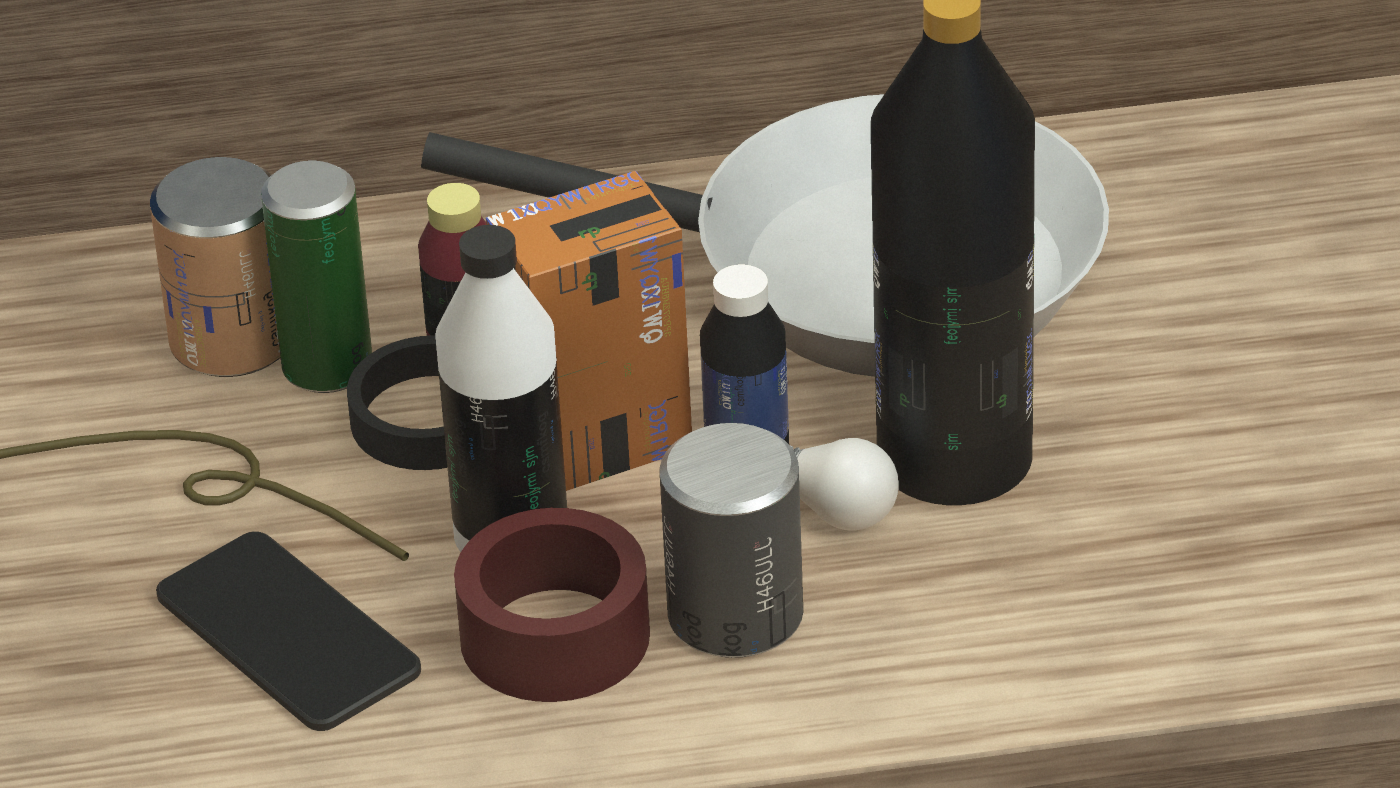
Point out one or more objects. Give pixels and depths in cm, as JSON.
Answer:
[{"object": "bottle", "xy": [744, 354], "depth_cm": 270.8}, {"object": "box", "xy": [610, 320], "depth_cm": 269.6}]

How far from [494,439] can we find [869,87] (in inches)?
59.16

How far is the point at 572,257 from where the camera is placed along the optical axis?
2663 mm

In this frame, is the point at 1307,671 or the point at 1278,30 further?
the point at 1278,30

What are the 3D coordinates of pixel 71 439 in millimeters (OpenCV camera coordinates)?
(-359, 26, 2800)

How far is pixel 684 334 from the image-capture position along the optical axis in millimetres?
2726

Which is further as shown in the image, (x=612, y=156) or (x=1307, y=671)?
(x=612, y=156)

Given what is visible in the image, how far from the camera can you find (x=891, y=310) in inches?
105.06

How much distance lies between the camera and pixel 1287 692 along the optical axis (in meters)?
2.61

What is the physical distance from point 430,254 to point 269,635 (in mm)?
267

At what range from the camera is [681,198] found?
113.60 inches

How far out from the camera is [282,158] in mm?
4057

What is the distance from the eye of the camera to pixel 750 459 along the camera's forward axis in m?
2.60

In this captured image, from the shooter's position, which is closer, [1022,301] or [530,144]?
[1022,301]

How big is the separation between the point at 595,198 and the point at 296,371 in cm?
23.2

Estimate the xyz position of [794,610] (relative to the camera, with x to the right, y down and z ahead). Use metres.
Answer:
(0.051, 0.117, 2.644)

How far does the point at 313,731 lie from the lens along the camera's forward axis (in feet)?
8.58

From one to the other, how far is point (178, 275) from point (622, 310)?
27.8 centimetres
